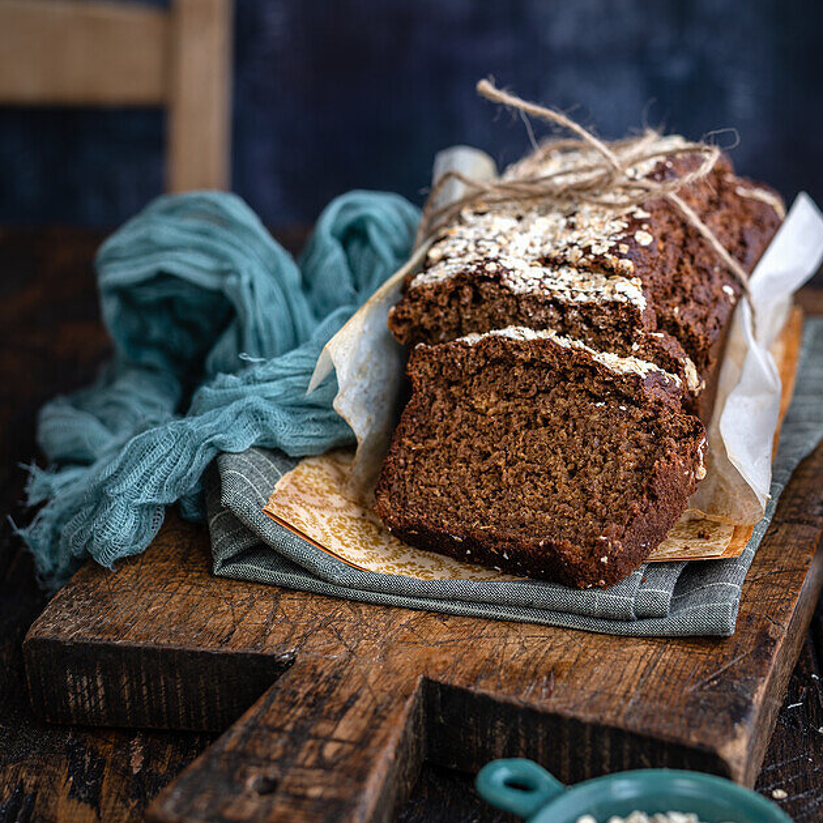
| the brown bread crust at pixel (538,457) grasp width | 10.9 centimeters. |
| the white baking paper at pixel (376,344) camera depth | 78.0 centimeters. |
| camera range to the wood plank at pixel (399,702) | 63.2 centimeters. |
